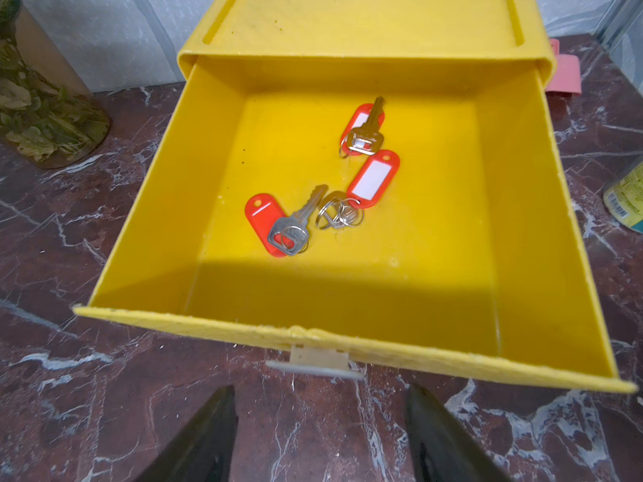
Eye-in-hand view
The keys at pixel (277, 227) — how far ahead of the fingertips along the approach axis?
9.7 cm in the pointing direction.
Could you tell me the side and height adjustment to line the gripper up with the keys at pixel (277, 227)?
Just 2.9 cm left and 1.8 cm up.
